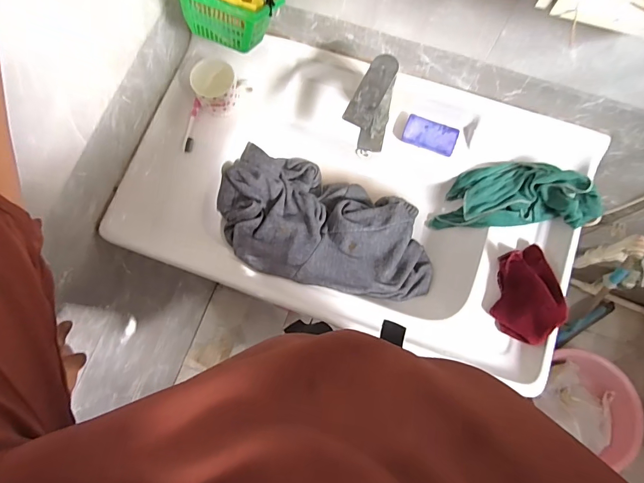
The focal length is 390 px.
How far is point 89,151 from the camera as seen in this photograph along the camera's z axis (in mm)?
639

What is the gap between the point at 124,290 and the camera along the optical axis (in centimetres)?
87.4

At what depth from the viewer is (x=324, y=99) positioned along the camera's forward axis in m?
0.80

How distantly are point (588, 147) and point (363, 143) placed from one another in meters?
0.41

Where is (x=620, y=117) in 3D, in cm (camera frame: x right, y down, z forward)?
(50.1, -20.7, 66.1)

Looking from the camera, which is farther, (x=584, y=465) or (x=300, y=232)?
(x=300, y=232)

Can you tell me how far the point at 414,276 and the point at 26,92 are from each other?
66.2 cm

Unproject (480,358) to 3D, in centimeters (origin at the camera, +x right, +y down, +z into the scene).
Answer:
(26.7, 19.7, 66.7)

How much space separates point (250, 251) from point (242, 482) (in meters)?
0.56

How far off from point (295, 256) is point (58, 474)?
583 millimetres

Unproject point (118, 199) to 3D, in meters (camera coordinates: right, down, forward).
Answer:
(-0.370, -0.076, 0.720)

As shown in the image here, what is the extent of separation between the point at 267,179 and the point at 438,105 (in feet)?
1.20

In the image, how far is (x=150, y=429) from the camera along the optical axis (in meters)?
0.19

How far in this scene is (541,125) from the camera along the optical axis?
2.375 ft

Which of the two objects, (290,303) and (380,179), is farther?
(380,179)

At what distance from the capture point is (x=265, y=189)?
30.68 inches

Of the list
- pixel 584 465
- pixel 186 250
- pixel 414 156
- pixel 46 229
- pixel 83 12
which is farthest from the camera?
pixel 414 156

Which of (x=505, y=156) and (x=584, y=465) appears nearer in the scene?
(x=584, y=465)

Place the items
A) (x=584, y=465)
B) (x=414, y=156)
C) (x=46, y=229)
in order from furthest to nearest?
(x=414, y=156) → (x=46, y=229) → (x=584, y=465)

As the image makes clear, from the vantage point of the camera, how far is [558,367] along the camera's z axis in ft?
4.40

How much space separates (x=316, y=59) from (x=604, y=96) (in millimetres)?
499

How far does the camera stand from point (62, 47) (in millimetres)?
530

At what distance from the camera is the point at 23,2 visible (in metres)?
0.46
